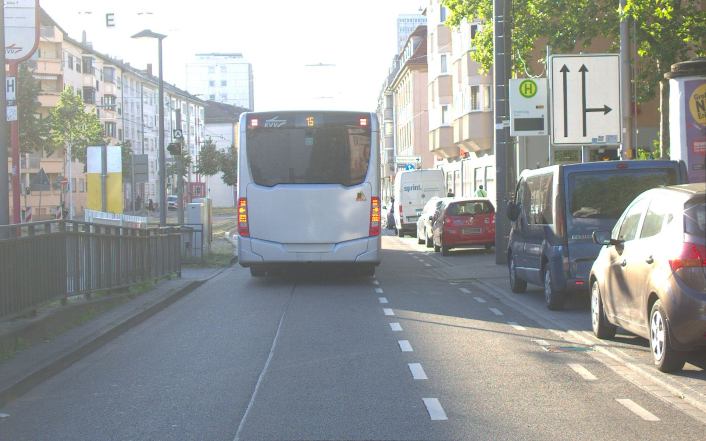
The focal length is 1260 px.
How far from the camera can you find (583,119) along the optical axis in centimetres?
2226

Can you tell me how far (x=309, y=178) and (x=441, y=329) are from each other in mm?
7128

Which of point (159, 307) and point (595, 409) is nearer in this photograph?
point (595, 409)

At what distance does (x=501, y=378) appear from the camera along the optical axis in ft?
35.5

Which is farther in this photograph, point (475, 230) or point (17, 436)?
point (475, 230)

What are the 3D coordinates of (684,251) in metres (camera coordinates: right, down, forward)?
(2.82, 0.30, 10.64)

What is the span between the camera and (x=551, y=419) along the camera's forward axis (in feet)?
28.8

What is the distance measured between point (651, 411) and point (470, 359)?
10.5 ft

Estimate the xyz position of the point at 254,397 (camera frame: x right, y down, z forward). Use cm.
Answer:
(-75, 140, 983)

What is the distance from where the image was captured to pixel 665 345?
10.9 meters

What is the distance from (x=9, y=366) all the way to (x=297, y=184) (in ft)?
38.4

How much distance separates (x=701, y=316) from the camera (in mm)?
10265

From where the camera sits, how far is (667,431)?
835 cm

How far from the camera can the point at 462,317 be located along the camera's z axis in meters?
16.5

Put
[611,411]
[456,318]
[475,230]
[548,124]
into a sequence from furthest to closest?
[475,230] > [548,124] > [456,318] > [611,411]

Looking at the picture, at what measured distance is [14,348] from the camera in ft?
35.9

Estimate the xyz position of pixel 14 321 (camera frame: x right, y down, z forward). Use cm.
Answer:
(-305, 95, 1144)

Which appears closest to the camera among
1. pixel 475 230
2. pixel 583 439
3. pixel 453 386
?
pixel 583 439

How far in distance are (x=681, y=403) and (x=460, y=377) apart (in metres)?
2.08

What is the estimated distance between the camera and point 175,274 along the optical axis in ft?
72.0

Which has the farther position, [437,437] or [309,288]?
[309,288]

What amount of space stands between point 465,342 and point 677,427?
4.99 m

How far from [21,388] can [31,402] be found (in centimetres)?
15
